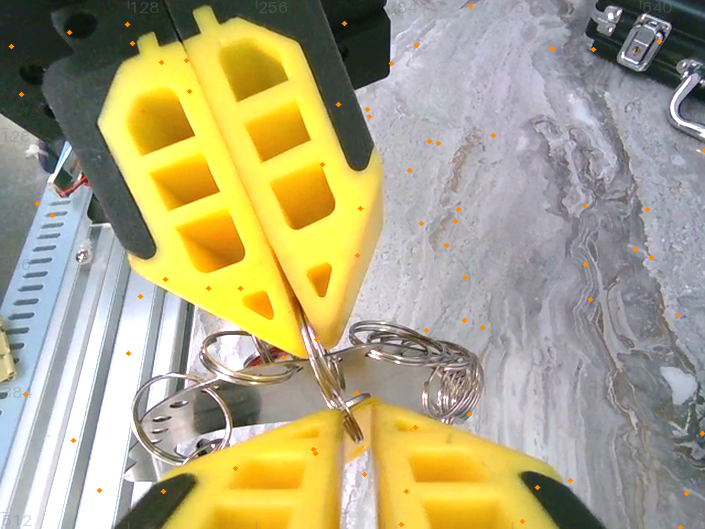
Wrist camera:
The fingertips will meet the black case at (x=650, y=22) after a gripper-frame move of 0.233 m right, 0.101 m up and 0.314 m forward.
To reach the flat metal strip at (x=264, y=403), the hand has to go left.
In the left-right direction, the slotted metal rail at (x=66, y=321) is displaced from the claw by 0.196 m left.
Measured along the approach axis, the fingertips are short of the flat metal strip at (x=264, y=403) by 0.030 m.
